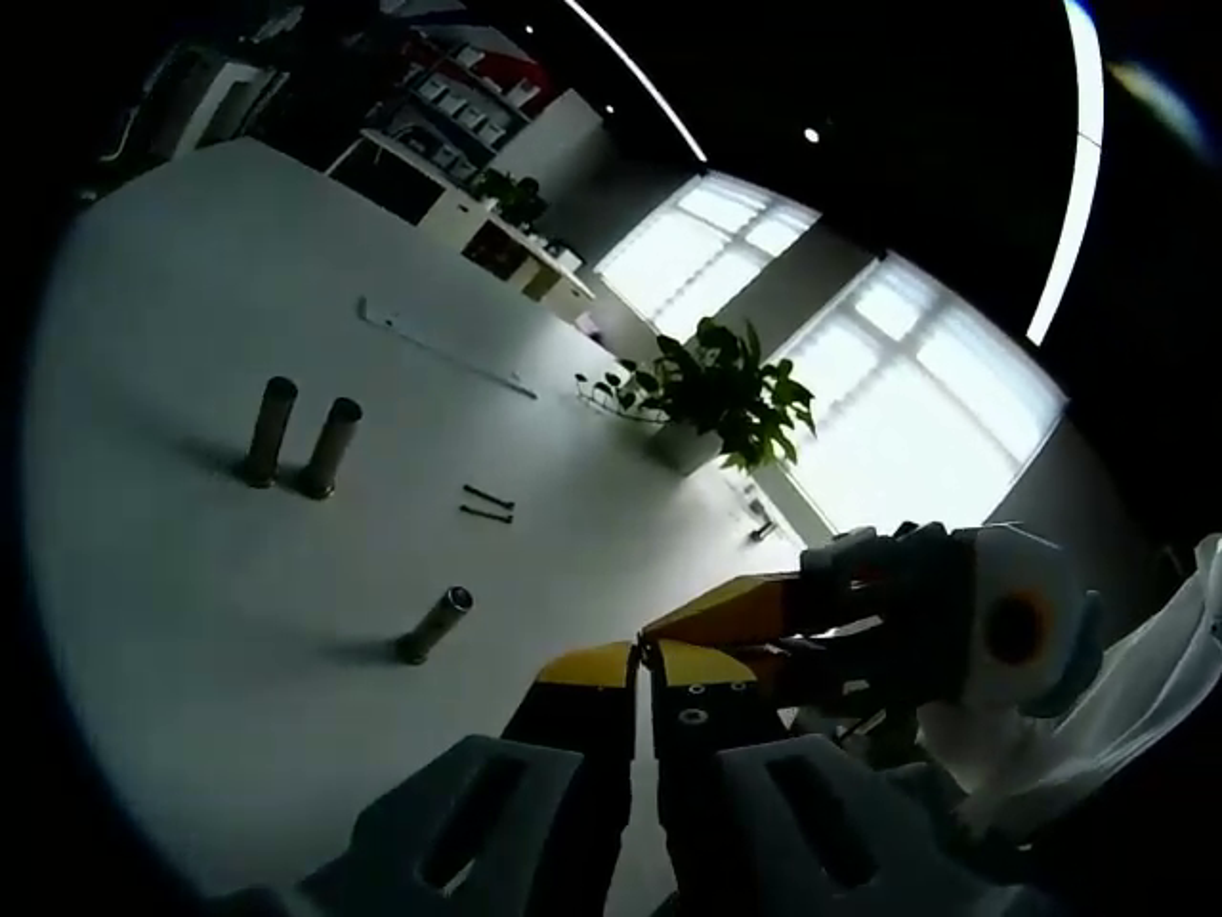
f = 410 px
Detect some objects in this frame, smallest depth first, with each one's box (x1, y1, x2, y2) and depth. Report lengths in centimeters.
1. metal cylinder: [395, 586, 474, 665]; 17.3 cm
2. metal cylinder: [298, 397, 363, 501]; 18.5 cm
3. green potted plant: [577, 319, 815, 474]; 83.0 cm
4. white cabinet: [418, 187, 489, 252]; 216.5 cm
5. green potted plant: [472, 168, 548, 227]; 301.6 cm
6. white cabinet: [540, 277, 592, 323]; 313.6 cm

